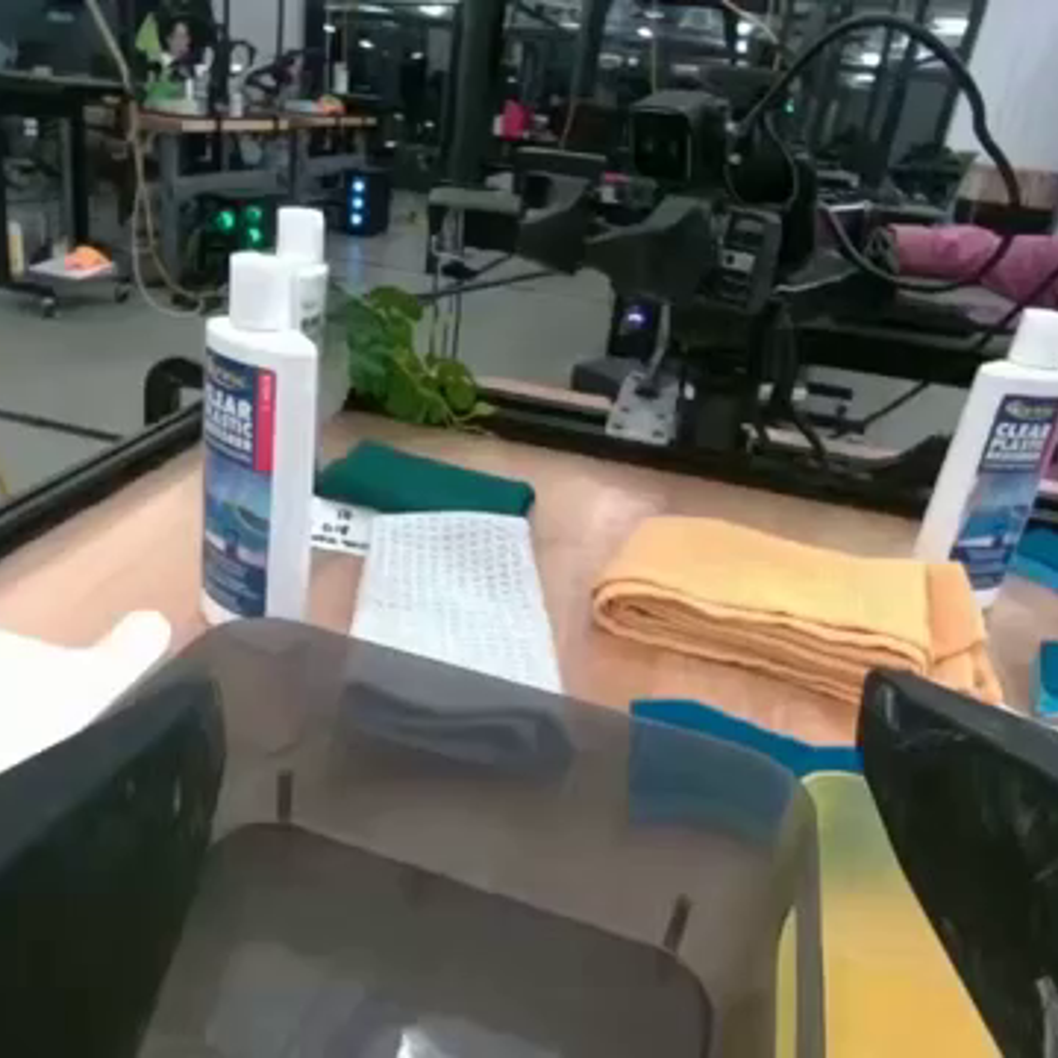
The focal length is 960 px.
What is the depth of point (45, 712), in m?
0.338
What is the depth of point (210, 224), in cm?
482.4
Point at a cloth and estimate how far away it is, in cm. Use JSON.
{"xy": [724, 592], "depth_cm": 49.9}
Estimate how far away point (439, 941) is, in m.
0.312
